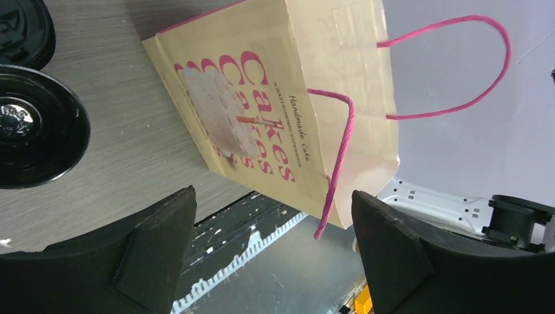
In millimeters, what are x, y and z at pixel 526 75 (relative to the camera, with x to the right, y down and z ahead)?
(509, -170, 571)

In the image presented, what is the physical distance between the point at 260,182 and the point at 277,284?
38.1 centimetres

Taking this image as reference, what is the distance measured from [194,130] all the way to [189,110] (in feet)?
0.12

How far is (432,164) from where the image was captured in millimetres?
783

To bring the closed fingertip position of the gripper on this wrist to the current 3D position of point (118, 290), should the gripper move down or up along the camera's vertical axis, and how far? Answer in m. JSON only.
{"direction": "down", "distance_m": 0.018}

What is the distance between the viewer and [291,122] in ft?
0.77

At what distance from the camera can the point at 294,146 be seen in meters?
0.25

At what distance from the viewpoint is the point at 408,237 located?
8.4 centimetres

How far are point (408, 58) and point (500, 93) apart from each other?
0.720 feet

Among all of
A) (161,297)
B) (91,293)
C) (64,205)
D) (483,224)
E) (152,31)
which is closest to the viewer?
(91,293)

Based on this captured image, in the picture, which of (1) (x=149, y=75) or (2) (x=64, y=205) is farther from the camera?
(1) (x=149, y=75)

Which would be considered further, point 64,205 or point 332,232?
point 332,232

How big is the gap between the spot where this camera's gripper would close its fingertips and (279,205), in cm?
44.7

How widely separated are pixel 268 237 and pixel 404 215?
50.5 centimetres

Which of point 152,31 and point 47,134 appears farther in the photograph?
point 152,31

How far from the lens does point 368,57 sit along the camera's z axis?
27.2 cm

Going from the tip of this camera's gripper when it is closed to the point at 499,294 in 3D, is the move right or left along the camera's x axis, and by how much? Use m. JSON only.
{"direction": "right", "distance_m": 0.046}

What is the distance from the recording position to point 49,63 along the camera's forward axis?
0.30m

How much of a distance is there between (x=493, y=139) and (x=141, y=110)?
2.441 feet

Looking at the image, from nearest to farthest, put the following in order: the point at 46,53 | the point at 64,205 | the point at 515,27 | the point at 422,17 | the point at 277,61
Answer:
the point at 277,61
the point at 46,53
the point at 64,205
the point at 515,27
the point at 422,17

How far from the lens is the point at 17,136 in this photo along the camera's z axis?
27.0 cm

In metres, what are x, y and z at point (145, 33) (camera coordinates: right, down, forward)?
(-0.172, -0.164, 0.366)

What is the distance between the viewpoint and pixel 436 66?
0.68 metres

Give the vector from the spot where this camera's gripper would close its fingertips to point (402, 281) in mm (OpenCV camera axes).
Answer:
(42, 21, -61)

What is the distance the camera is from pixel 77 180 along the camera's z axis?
1.112 feet

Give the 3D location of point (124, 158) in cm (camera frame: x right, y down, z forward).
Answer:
(-20.2, 0.0, 37.2)

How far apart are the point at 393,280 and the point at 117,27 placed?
397 millimetres
